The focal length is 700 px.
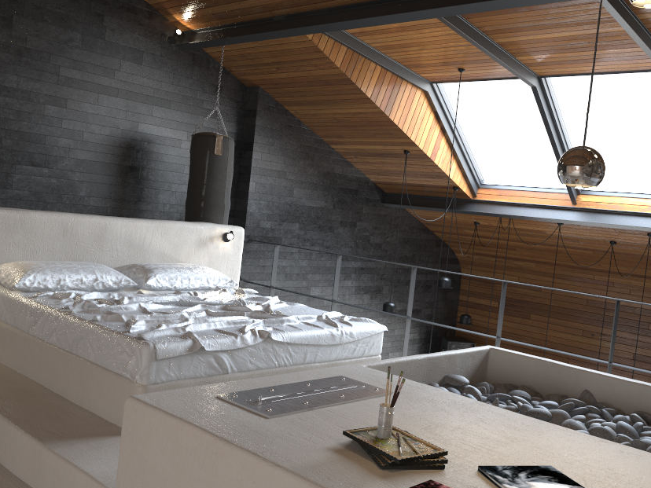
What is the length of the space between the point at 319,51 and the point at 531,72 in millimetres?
2078

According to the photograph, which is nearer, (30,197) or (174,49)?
(30,197)

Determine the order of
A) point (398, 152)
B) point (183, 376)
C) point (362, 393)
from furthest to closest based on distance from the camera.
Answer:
point (398, 152) > point (183, 376) > point (362, 393)

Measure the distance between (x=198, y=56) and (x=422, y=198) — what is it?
3.50m

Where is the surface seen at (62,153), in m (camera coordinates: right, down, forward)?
(-2.40, -0.83, 6.40)

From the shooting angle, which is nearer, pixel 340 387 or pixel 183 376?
pixel 340 387

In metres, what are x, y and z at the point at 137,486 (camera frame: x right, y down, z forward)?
(-0.67, 0.86, 2.49)

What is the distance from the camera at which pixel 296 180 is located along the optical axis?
27.5 feet

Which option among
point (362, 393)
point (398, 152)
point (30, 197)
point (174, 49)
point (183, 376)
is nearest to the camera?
point (362, 393)

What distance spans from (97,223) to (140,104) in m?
2.21

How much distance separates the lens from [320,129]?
833 centimetres

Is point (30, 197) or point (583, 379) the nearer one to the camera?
point (583, 379)

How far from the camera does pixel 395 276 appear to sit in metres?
10.0

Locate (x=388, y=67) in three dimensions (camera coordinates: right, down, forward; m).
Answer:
(0.65, -1.83, 7.19)

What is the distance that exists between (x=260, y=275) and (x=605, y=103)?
413 centimetres

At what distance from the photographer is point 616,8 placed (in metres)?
4.90

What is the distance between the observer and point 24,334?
4.07 m

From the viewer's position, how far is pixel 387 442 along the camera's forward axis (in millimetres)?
2222

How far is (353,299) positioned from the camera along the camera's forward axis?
938cm

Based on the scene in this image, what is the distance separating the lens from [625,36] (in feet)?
18.2

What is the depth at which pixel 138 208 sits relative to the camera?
7061 millimetres

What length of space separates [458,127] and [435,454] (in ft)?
21.3

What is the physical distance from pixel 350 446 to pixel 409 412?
530 mm
